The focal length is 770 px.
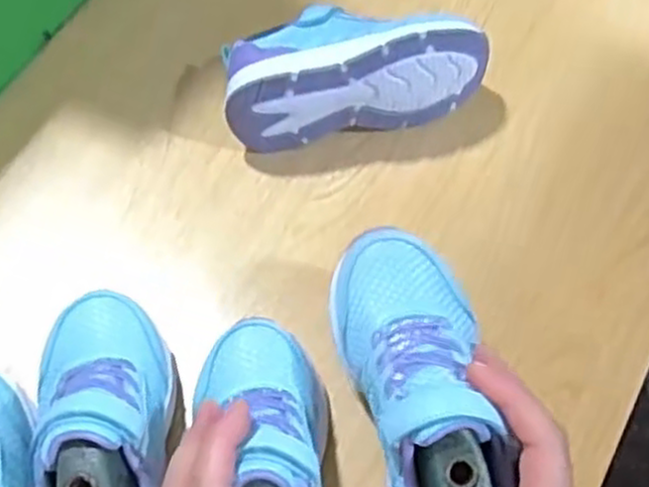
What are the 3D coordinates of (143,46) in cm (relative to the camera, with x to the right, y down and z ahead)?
(-13.3, -14.3, 57.9)

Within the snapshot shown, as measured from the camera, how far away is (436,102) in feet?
1.714

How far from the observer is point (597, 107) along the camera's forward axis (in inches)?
21.31

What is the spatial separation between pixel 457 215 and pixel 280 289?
0.122 metres

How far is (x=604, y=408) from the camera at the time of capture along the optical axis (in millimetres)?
427

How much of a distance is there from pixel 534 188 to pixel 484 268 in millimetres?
69

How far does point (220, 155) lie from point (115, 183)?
72 millimetres

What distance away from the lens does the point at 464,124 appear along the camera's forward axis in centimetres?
53.1

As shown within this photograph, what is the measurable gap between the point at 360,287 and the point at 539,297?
0.138 meters

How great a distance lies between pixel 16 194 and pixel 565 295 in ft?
1.167

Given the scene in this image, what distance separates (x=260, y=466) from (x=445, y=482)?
8.1 centimetres

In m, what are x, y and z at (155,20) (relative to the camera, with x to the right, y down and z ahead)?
(-0.126, -0.165, 0.592)

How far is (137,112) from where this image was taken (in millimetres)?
550

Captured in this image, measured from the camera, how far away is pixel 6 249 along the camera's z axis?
0.488 meters

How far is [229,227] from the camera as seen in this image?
1.638ft

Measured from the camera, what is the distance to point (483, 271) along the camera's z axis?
477mm

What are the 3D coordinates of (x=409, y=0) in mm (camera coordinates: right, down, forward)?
(63, -179, 592)

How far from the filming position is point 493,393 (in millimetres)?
337
